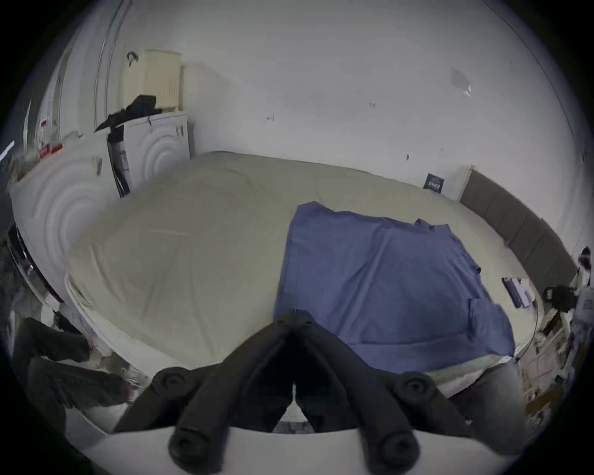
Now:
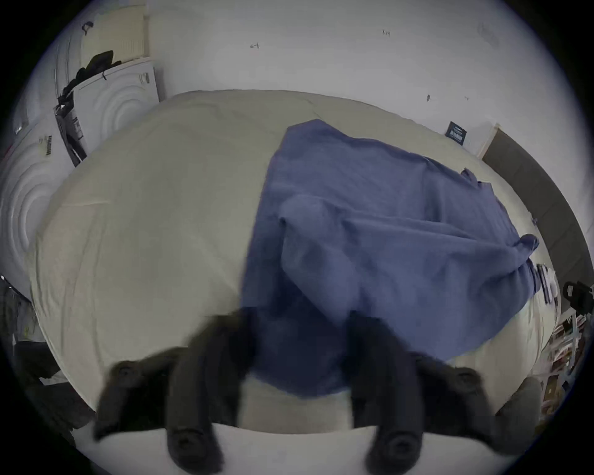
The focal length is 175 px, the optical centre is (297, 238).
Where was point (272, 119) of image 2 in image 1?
[288, 196]
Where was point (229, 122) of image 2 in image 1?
[261, 196]
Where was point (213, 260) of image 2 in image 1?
[269, 270]
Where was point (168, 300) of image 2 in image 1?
[249, 285]
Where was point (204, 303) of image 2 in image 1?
[267, 285]
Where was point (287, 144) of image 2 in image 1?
[299, 218]
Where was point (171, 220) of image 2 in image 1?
[245, 253]
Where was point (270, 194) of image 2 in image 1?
[292, 245]
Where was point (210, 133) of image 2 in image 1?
[251, 204]
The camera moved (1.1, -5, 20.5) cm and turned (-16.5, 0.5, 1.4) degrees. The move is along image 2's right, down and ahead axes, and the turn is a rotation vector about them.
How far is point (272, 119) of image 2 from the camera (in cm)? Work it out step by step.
In image 1: (288, 196)
Lens distortion: too large to triangulate
Depth ≈ 30.8 cm
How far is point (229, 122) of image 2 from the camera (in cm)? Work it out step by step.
In image 1: (261, 196)
Lens distortion: too large to triangulate
Depth ≈ 28.9 cm
